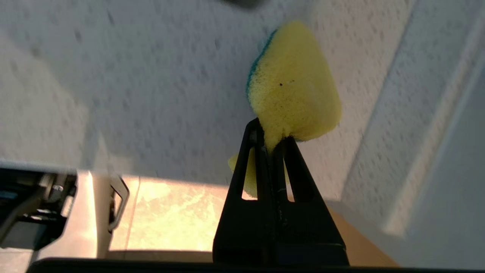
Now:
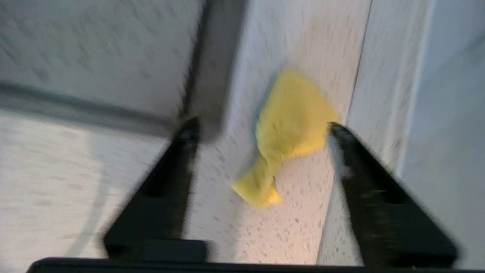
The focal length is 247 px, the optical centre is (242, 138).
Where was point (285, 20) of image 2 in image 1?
out of view
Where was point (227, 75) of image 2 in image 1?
out of view
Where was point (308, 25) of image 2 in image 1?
out of view
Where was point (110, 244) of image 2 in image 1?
on the gripper
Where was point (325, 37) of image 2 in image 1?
out of view
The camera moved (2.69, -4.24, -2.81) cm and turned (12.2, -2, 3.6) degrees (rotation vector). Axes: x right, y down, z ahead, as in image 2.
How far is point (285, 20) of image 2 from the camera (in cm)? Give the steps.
In image 1: out of view, so can't triangulate
Estimated depth ≈ 20.1 cm
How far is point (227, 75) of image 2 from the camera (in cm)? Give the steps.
In image 1: out of view, so can't triangulate
Estimated depth ≈ 18.9 cm
